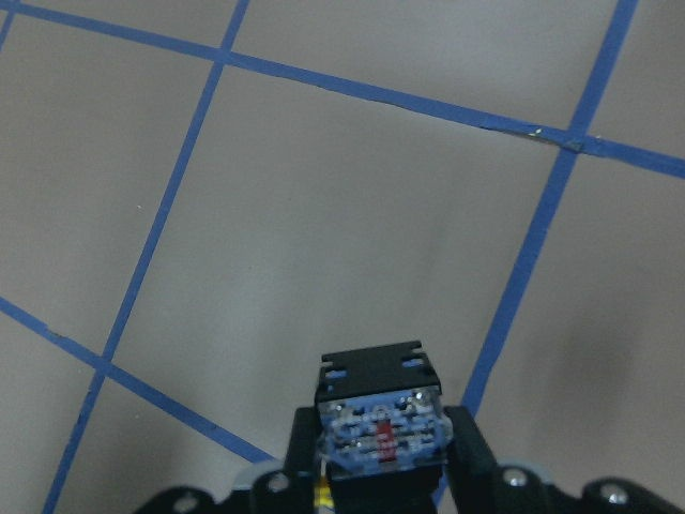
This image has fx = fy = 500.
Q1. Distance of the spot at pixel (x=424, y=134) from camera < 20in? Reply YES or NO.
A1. YES.

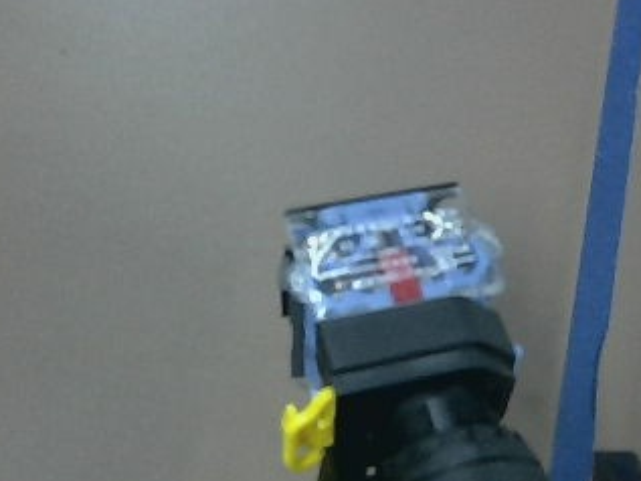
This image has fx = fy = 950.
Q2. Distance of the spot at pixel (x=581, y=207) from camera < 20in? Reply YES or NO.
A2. YES.

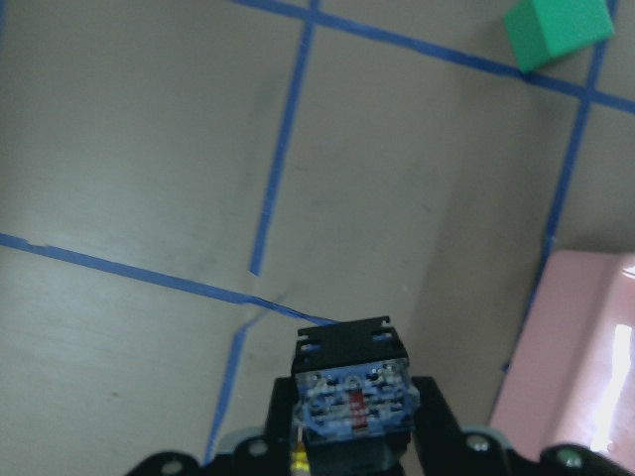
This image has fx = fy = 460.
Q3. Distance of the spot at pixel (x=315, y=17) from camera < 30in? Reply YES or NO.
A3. YES.

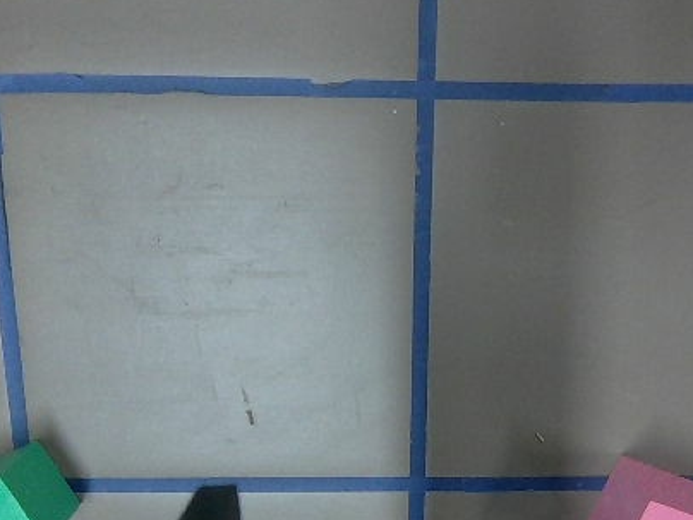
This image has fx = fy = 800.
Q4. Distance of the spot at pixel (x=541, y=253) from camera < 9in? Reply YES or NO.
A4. NO.

